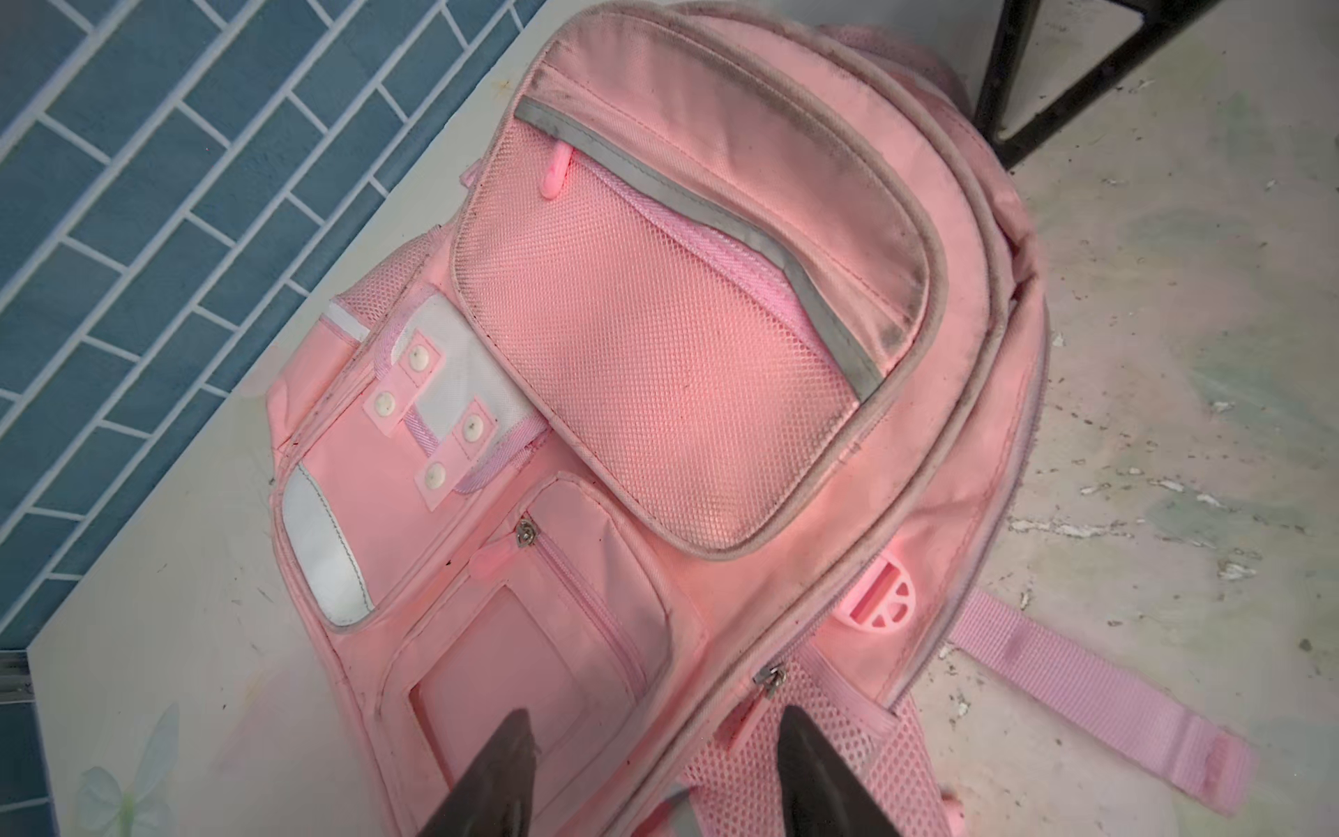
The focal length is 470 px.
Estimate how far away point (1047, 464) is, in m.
0.217
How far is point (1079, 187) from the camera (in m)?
0.249
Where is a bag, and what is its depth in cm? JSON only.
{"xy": [653, 425], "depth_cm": 18.9}
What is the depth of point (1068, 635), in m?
0.197
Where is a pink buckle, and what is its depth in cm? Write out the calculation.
Position in the image: (876, 608)
Endpoints: (860, 630), (906, 572)
Size in pixels = sqrt((906 - 860)^2 + (630 - 572)^2) = 74 px
Physical size: about 2.8 cm
Depth = focal length * physical size / size in pixels = 470 * 2.8 / 74 = 17.8 cm
